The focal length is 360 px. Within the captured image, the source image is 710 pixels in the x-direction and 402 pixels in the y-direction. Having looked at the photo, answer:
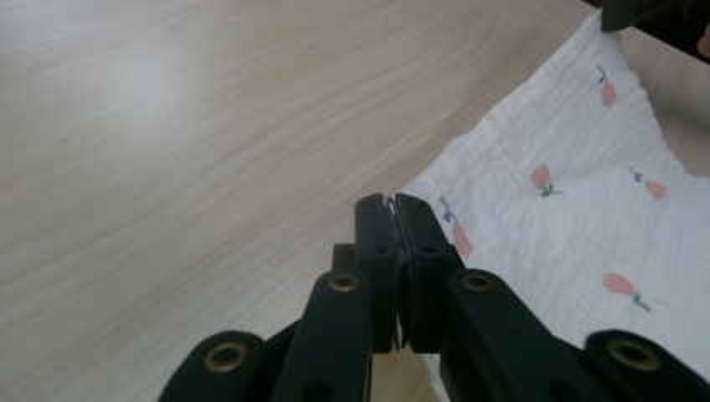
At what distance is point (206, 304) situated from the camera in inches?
5.92

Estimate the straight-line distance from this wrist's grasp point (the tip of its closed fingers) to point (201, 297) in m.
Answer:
0.09

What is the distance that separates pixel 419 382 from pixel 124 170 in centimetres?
17.0

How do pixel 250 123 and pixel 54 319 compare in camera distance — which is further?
pixel 250 123

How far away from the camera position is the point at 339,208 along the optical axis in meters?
0.19

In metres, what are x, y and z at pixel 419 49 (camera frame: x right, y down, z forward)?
(0.054, -0.128, 0.305)

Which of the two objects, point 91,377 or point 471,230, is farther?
point 471,230

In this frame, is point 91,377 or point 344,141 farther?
point 344,141

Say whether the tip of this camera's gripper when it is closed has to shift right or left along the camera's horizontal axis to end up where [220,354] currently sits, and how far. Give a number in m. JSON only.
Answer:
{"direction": "left", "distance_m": 0.031}

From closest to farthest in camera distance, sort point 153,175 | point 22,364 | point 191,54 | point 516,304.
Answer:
point 516,304 < point 22,364 < point 153,175 < point 191,54

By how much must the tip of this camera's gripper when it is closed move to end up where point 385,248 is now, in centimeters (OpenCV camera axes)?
(-0.3, 0.3, -3.1)

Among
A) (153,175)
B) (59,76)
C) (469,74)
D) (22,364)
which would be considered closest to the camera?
(22,364)

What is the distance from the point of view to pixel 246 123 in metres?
0.21

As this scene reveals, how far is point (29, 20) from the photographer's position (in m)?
0.23

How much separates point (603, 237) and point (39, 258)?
0.28 m

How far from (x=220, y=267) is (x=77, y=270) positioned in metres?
0.06

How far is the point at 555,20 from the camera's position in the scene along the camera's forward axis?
1.315ft

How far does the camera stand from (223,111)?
217mm

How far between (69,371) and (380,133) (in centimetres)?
18.9

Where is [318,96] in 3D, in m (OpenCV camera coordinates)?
(-0.024, -0.070, 0.243)

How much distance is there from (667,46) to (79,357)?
595 mm

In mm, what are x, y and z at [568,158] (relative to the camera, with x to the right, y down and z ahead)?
(142, -29, 241)

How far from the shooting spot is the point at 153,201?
0.567 feet

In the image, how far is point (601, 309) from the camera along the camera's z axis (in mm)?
187

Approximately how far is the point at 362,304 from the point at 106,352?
0.394 ft

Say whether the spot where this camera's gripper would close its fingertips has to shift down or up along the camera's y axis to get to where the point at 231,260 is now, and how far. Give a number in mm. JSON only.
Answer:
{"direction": "down", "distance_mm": 19}

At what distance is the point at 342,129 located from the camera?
22.9 centimetres
